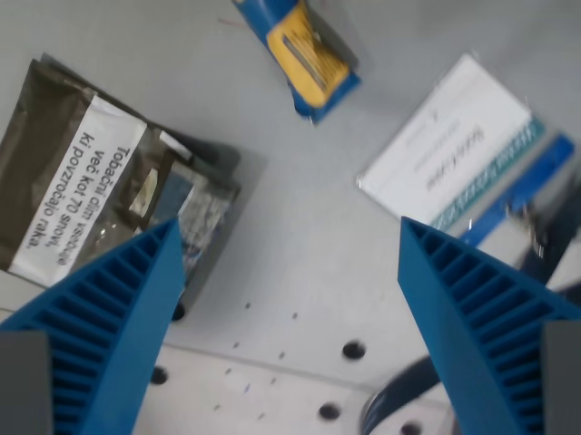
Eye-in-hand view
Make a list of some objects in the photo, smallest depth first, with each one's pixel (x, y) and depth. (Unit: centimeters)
- blue yellow packet: [319, 80]; 31.1 cm
- dark blue lanyard: [521, 193]; 36.9 cm

